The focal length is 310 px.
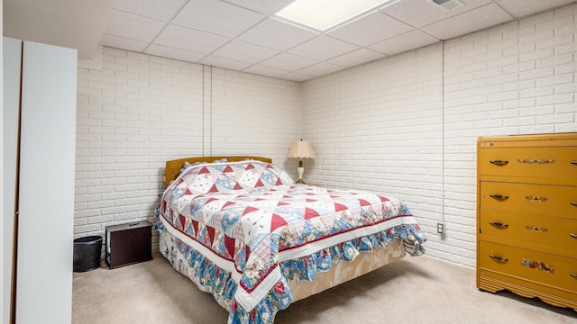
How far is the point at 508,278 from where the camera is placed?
2.39 m

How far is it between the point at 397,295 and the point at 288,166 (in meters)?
2.76

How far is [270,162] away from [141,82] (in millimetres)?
1921

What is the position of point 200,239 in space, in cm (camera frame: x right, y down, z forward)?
(-68, 60, 239)

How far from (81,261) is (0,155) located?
247cm

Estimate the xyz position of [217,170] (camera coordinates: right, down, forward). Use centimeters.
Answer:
(-79, 10, 349)

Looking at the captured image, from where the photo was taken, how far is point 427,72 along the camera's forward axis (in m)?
3.32

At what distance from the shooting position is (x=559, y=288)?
7.17 feet

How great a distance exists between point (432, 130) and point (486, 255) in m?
1.34

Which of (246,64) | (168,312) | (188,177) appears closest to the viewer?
(168,312)

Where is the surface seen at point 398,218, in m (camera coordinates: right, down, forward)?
(0.97, 0.50, 2.77)

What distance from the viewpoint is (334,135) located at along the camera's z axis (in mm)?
4391

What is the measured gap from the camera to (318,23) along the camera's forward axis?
2.89 metres

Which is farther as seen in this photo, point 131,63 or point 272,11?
point 131,63

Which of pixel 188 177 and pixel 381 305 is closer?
pixel 381 305

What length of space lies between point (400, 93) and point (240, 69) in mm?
2073

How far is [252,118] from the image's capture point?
4.41 m

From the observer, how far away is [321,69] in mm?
4188

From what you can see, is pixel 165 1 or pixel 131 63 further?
pixel 131 63

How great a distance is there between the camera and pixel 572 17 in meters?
2.40

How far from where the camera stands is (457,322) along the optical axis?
205 cm

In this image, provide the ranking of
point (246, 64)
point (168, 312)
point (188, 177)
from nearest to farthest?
point (168, 312)
point (188, 177)
point (246, 64)

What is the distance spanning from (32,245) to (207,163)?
232 centimetres
